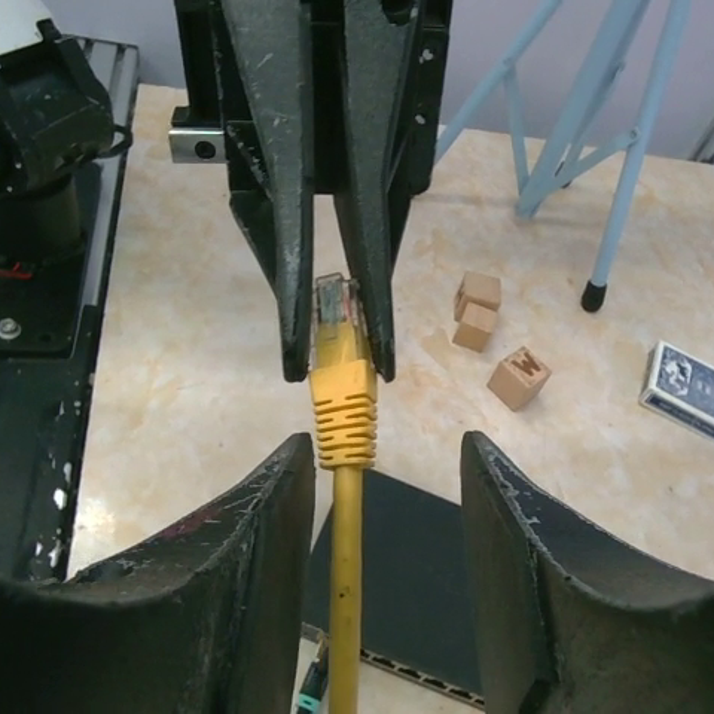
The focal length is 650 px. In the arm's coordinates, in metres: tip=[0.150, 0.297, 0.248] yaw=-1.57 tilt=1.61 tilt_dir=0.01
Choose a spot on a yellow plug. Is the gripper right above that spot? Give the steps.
Yellow plug: pixel (342, 375)
Going straight down, the gripper lands at: (265, 710)
Error right in the picture ≈ -0.015 m (measured parallel to the ground, though from here the point appears right of the landing spot)
Error up in the picture ≈ 0.004 m
Picture right, in the arm's axes = (cos(yaw), sin(yaw)) = (cos(-1.57), sin(-1.57)) = (0.001, -1.000)
Picture up, in the arm's axes = (-sin(yaw), cos(yaw)) = (1.000, 0.001)
Move = error right * picture right + error up * picture up = -0.015 * (0.001, -1.000) + 0.004 * (1.000, 0.001) = (0.004, 0.015) m
Target = tip + move = (0.150, 0.297) + (0.004, 0.015) = (0.154, 0.312) m
Length of the move = sqrt(0.004^2 + 0.015^2) = 0.016 m
Lined up (within 0.02 m)? 0.016 < 0.02, so yes
